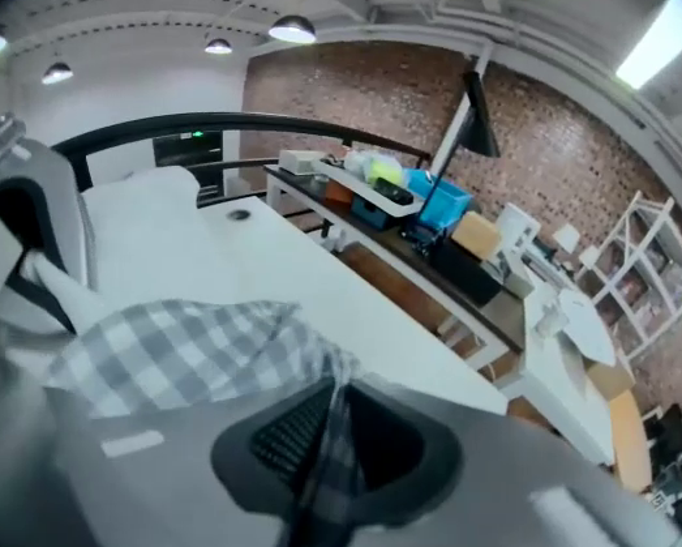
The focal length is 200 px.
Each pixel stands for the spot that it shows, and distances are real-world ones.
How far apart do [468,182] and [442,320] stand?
68.07 inches

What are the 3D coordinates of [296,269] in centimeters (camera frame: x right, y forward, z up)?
(-8.4, 36.6, 0.8)

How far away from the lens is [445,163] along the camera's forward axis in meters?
0.471

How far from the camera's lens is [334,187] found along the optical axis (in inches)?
26.09

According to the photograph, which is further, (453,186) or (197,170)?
(453,186)

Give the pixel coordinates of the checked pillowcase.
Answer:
(170,351)

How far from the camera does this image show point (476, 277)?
454mm

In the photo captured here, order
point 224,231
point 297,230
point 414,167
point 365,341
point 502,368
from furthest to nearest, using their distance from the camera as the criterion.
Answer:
point 414,167 > point 502,368 > point 297,230 > point 224,231 > point 365,341

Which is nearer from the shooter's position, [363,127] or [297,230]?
[297,230]

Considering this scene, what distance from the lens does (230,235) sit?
1.289 feet

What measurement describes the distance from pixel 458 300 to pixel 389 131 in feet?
9.521

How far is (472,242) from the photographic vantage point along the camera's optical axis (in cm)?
46.3

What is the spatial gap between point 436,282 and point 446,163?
1.080 feet

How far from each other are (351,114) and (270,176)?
111.50 inches

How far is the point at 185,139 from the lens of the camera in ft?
13.285

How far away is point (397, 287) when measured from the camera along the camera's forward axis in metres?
1.693

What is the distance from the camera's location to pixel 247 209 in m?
0.491

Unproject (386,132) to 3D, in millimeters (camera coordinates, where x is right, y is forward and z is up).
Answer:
(649, 2476, 2027)
